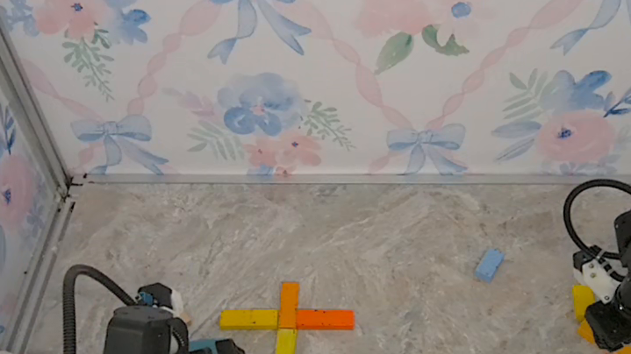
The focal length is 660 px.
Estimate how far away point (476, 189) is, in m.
1.223
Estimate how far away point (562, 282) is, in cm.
107.8
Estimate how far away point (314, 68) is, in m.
1.084
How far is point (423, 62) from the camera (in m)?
1.074
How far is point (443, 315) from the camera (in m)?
1.041
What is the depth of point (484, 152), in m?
1.223
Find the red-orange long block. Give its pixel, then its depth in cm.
(306, 318), 102.3 cm
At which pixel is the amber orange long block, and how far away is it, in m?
(291, 302), 1.052 m
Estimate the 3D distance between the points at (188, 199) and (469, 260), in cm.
51.7
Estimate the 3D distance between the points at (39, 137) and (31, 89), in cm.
9.2
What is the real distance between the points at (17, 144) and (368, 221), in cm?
61.4
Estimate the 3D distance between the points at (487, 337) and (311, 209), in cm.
38.5
